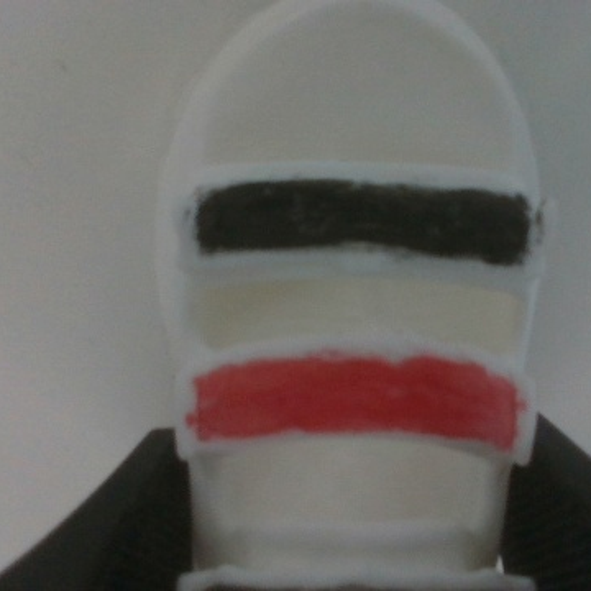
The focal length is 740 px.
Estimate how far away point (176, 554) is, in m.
0.107
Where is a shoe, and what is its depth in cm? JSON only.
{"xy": [350, 312], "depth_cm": 8.5}
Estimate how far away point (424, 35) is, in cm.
9.0
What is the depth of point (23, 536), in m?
0.138
